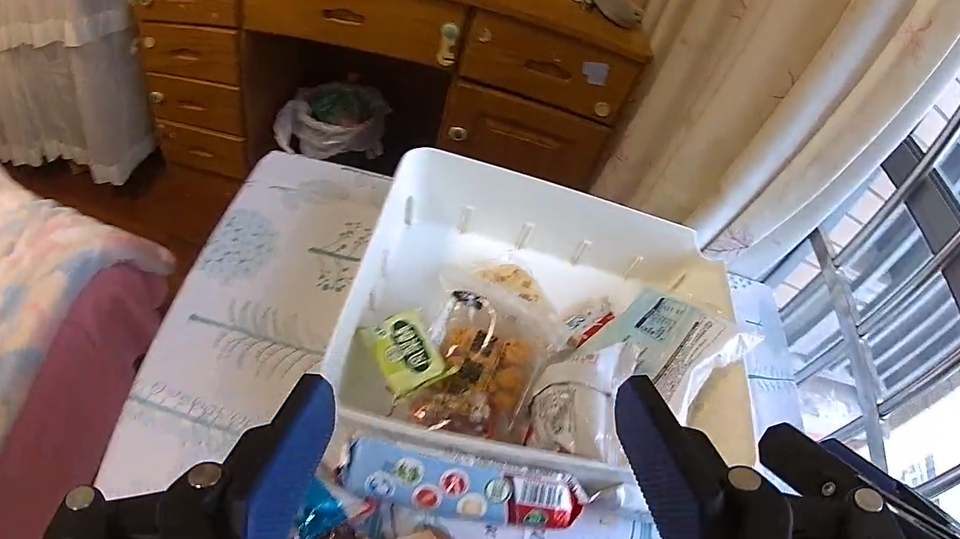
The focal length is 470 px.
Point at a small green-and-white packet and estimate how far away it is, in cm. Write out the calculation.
Pixel: (408, 348)
Endpoints: (376, 366), (430, 339)
Apparent size = sqrt((430 - 376)^2 + (366 - 339)^2) = 60 px
Physical size: about 4.0 cm
Depth = focal length * physical size / apparent size = 470 * 4.0 / 60 = 31.3 cm
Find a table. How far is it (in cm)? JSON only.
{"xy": [259, 325], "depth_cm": 35.5}
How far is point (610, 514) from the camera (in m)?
0.321
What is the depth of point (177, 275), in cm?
103.8
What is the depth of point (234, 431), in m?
0.298
